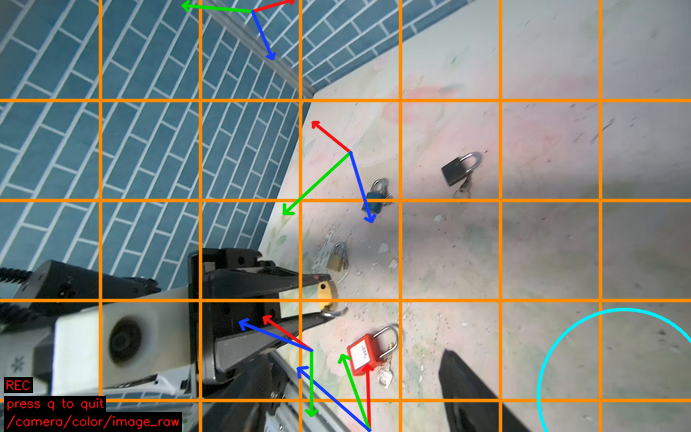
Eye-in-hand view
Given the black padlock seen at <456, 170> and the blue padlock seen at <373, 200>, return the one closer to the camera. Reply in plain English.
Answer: I'd say the black padlock.
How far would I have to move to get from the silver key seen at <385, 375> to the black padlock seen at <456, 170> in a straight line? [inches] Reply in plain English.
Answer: My estimate is 11.2 inches.
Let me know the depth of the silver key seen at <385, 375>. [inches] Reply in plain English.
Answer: Estimated at 13.1 inches.
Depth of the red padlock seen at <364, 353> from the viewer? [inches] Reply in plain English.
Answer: It's 13.5 inches away.
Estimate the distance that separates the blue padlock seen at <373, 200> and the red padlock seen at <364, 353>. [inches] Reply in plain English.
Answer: I get 9.2 inches.
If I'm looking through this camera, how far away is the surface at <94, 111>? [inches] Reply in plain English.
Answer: The camera is 21.6 inches from the surface at <94, 111>.
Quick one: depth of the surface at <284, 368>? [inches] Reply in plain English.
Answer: That's 19.0 inches.
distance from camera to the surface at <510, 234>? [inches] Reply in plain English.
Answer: Maybe 11.1 inches.
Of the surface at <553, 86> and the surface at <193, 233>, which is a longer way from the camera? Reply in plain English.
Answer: Looks like the surface at <193, 233>.
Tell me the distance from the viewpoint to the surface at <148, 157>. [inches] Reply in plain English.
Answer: Around 24.2 inches.
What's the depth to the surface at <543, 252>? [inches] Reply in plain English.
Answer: Maybe 10.0 inches.
